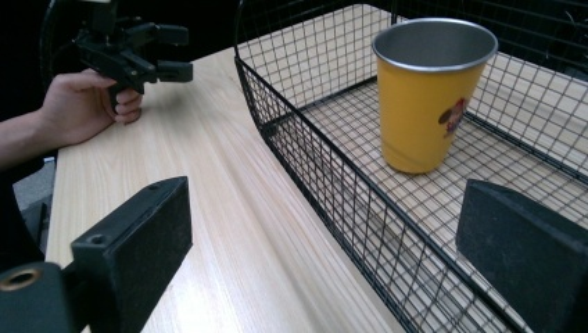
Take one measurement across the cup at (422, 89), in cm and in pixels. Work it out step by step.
Real span: about 7.3 cm
Edge pixels: (377, 68), (464, 110)
Span in the image = sqrt((464 - 377)^2 + (110 - 68)^2) = 97 px
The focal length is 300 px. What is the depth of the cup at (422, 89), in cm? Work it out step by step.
Depth = focal length * real span / span in the image = 300 * 7.3 / 97 = 22.6 cm
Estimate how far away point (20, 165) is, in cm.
39.9
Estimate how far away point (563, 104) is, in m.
0.329
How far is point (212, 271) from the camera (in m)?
0.252
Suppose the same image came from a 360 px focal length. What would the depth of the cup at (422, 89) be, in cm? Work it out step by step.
Depth = focal length * real span / span in the image = 360 * 7.3 / 97 = 27.1 cm
